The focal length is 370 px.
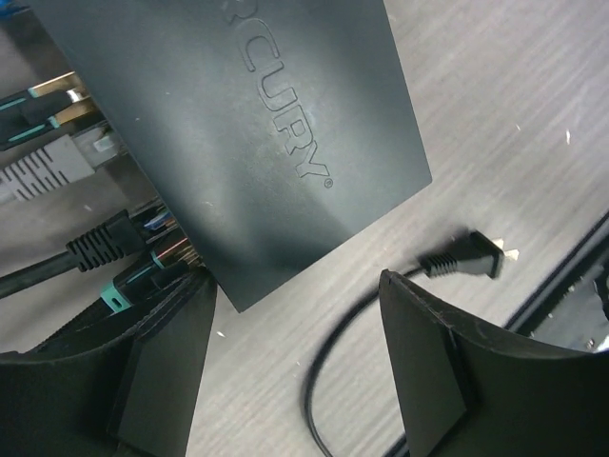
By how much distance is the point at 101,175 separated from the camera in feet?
0.429

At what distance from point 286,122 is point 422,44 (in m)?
0.092

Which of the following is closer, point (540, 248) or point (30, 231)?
point (30, 231)

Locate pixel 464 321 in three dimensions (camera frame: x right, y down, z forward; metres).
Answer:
(0.039, 0.022, 0.091)

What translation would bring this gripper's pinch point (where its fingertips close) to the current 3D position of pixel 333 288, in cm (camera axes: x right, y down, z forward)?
(1.8, 1.2, 4.5)

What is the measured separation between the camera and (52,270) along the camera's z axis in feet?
0.392

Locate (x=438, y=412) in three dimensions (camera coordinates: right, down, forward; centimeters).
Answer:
(3.1, 4.3, 8.7)

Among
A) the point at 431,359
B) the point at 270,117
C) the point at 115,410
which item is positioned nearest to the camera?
the point at 115,410

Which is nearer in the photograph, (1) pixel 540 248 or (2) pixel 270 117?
(2) pixel 270 117

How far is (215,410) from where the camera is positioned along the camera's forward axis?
0.603ft

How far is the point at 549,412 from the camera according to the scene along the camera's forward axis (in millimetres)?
54

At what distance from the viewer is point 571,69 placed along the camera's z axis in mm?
228

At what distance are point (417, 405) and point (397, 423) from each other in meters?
0.179

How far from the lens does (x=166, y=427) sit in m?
0.096

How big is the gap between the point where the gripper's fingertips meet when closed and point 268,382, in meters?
0.077

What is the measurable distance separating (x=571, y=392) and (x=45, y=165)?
0.136 m

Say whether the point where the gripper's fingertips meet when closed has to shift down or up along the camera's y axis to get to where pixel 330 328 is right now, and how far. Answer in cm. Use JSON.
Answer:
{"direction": "down", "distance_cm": 3.5}

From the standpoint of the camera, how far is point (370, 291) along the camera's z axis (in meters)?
0.207

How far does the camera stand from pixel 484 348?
0.224 feet

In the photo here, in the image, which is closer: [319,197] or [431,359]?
[431,359]

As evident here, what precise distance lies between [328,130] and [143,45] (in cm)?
6.5

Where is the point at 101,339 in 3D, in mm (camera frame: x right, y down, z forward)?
(-43, 23, 78)

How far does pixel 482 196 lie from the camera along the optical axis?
0.744ft

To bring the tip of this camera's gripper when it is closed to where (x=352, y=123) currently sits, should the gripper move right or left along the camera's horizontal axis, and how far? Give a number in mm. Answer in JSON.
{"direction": "right", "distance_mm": 21}

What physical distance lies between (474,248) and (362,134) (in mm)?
115

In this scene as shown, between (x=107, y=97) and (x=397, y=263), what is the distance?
0.528 feet

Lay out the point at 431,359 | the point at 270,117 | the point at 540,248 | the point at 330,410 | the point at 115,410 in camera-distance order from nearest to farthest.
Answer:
the point at 115,410
the point at 431,359
the point at 270,117
the point at 330,410
the point at 540,248
